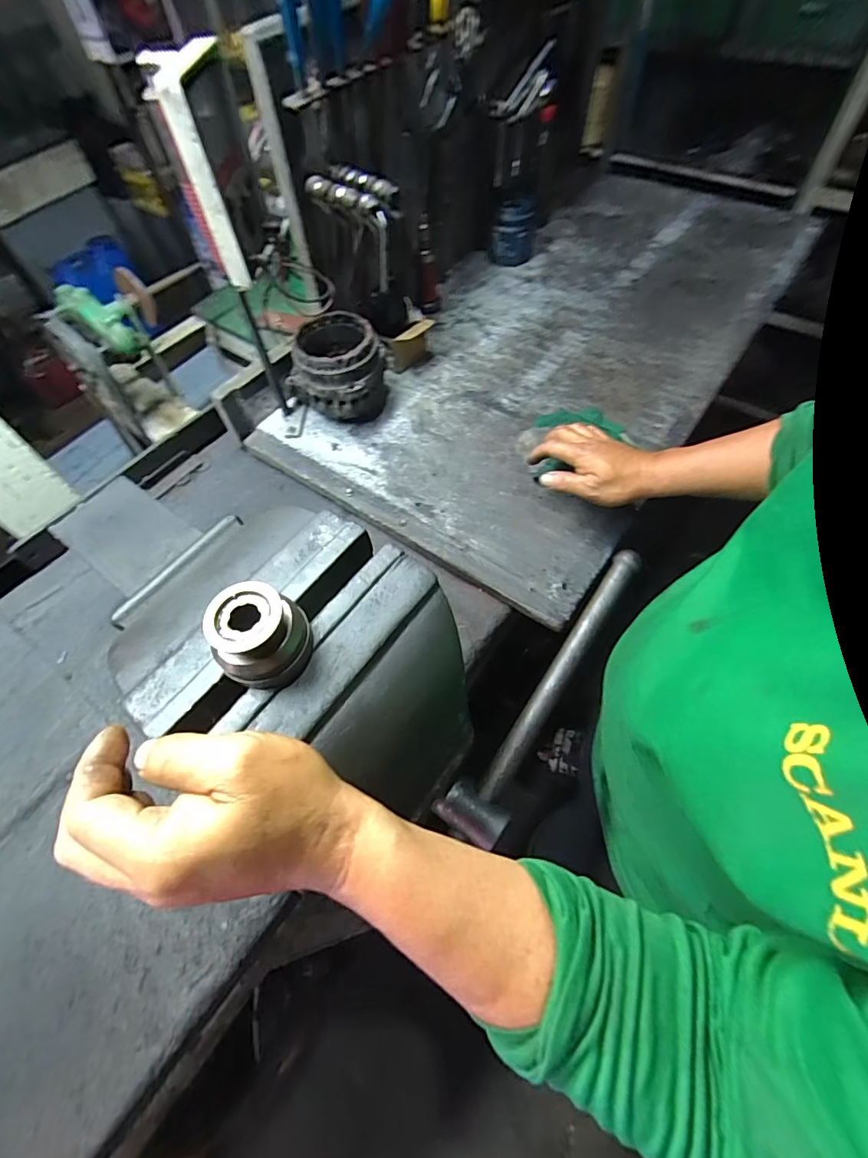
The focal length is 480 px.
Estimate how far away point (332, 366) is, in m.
0.689
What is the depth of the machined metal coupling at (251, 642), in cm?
30.0
